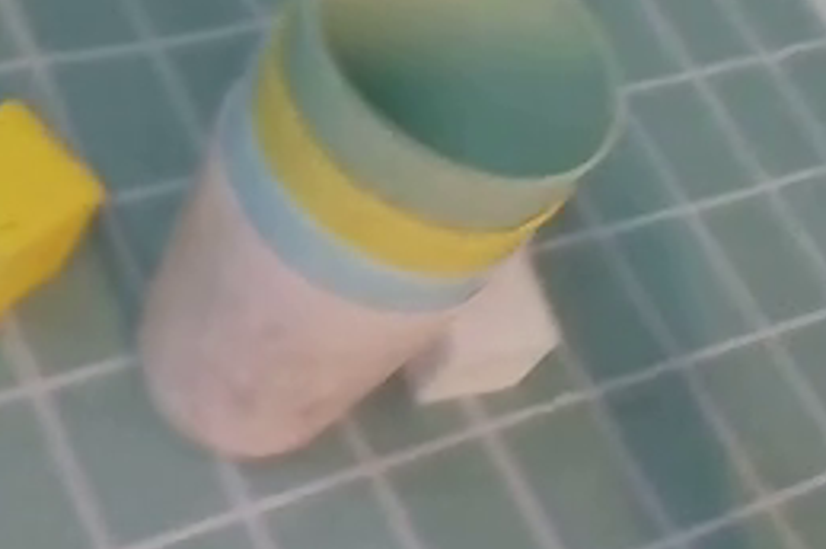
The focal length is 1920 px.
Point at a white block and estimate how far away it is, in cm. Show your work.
Position in the image: (499, 339)
Edges: (438, 401), (540, 291)
Apparent size = sqrt((540 - 438)**2 + (401 - 291)**2) = 150 px
True size ~ 4.1 cm
Depth = focal length * true size / apparent size = 1920 * 4.1 / 150 = 52.5 cm
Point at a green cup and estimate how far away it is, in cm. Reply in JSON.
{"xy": [448, 68], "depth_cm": 45.4}
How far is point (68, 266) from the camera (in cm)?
49.2
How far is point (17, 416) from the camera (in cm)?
45.9
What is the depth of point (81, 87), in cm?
53.2
